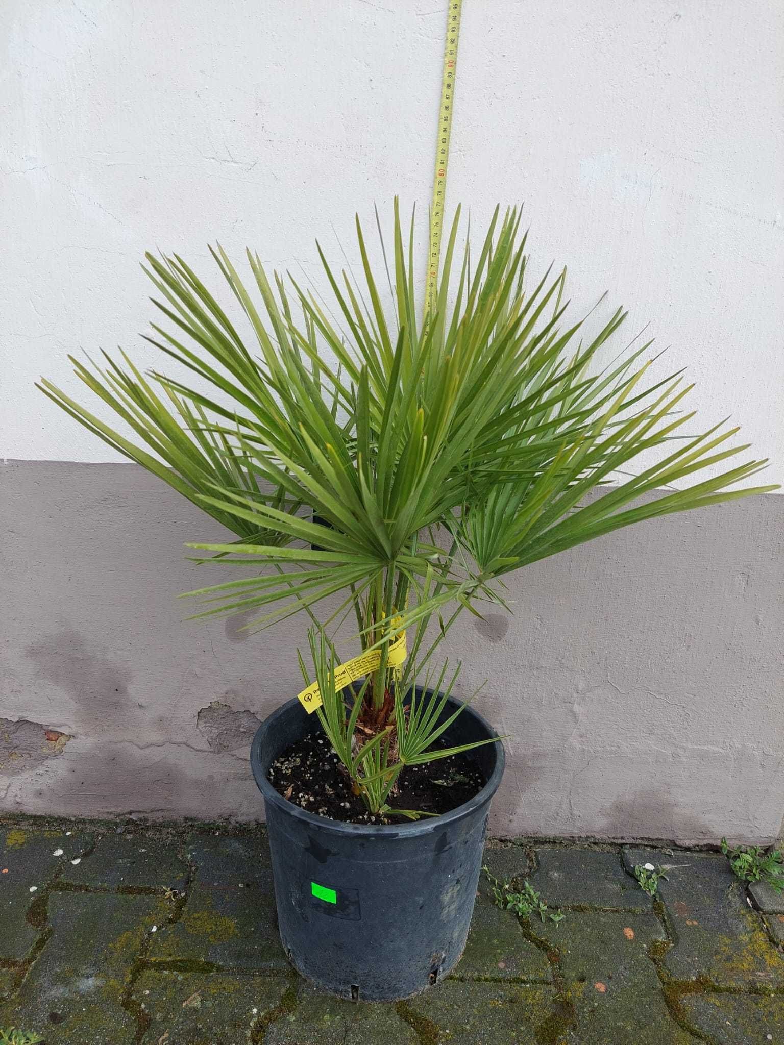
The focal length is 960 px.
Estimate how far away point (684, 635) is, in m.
1.497
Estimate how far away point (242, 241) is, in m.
1.349
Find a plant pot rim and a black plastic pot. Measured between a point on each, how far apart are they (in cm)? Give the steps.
Plant pot rim: pixel (372, 829), depth ≈ 117.2 cm
Black plastic pot: pixel (374, 876), depth ≈ 121.2 cm
Gap across the image ≈ 7.2 cm
Depth gap = 121.2 - 117.2 = 4.0 cm
Total distance = sqrt(gap across the image^2 + depth gap^2) = sqrt(7.2^2 + 4.0^2) = 8.2 cm
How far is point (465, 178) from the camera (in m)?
1.330
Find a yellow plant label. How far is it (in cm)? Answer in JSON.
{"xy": [356, 671], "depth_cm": 119.9}
